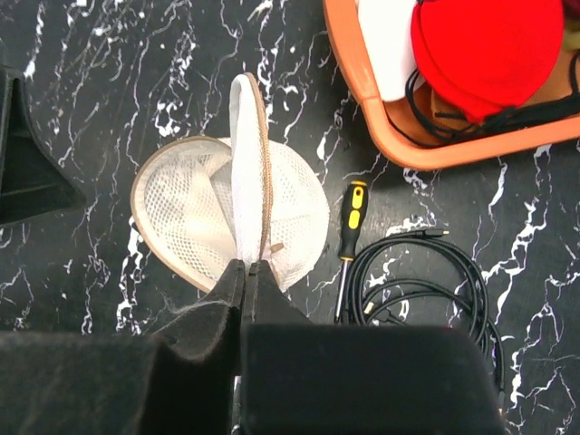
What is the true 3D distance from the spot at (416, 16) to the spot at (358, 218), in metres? About 0.204 m, straight-line.
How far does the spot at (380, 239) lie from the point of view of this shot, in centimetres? That's 43.4 cm.
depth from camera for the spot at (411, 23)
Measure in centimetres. It's 38.9 cm away.
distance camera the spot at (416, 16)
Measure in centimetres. 38.5 cm.
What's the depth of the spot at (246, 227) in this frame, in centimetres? 14.4 cm.
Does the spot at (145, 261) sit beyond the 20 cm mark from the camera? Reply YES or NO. YES
